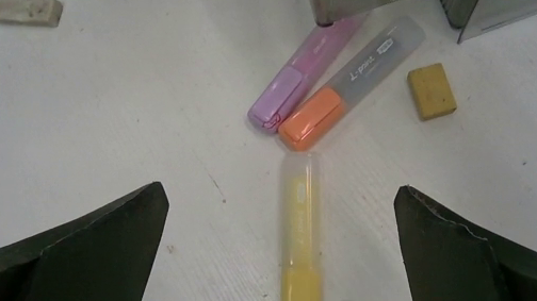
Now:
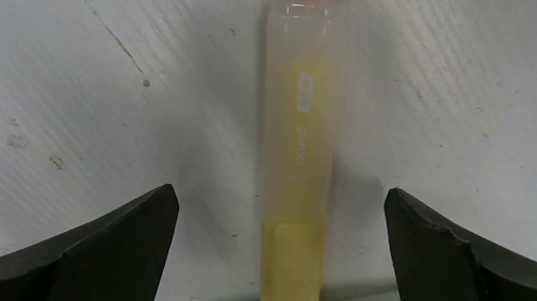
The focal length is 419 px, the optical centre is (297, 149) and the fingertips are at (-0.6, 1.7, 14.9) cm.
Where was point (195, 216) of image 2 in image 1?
[240, 282]
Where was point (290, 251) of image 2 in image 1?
[298, 287]
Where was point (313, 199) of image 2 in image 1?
[310, 255]
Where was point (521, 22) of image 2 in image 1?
[408, 158]
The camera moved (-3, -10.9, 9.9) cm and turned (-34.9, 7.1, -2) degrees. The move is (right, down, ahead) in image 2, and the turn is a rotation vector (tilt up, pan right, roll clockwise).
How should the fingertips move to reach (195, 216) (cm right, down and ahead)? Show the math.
In image 1: (240, 282)
Lens distortion: small
With the camera's turn undone = (240, 282) rotated by (34.9, -7.1, 2) degrees = (184, 15)
Disparity in y = 15 - 216 = -201 px
Pixels from centre = 15 - 149 = -134 px
Depth = (focal length * move down - pixels from centre * move ahead) / disparity = (419 * (-10.9) - (-134) * 9.9) / (-201) = (-4567.1 - (-1326.6)) / (-201) = -3240.5 / (-201) = 16.1 cm
Right of the camera = (x - centre x) * depth / focal length = (195 - 297) * 16.1 / 419 = -3.9 cm
Down from the camera = (y - centre y) * depth / focal length = (216 - 149) * 16.1 / 419 = 2.6 cm
Offset = (right, down, depth) - fingertips = (-3.9, 2.6, 16.1) - (-0.6, 1.7, 14.9) = (-3.3, 0.9, 1.2) cm
Is that point where the fingertips would close? maybe
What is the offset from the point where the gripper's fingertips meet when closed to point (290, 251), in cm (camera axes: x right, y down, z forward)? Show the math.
In image 1: (298, 287)
Lens distortion: small
With the camera's turn undone = (298, 287) rotated by (34.9, -7.1, 2) degrees = (244, 22)
Disparity in y = 22 - 251 = -229 px
Pixels from centre = 22 - 149 = -127 px
Depth = (focal length * move down - pixels from centre * move ahead) / disparity = (419 * (-10.9) - (-127) * 9.9) / (-229) = (-4567.1 - (-1257.3)) / (-229) = -3309.8 / (-229) = 14.5 cm
Right of the camera = (x - centre x) * depth / focal length = (290 - 297) * 14.5 / 419 = -0.2 cm
Down from the camera = (y - centre y) * depth / focal length = (251 - 149) * 14.5 / 419 = 3.5 cm
Offset = (right, down, depth) - fingertips = (-0.2, 3.5, 14.5) - (-0.6, 1.7, 14.9) = (0.4, 1.8, -0.4) cm
Is that point where the fingertips would close? yes
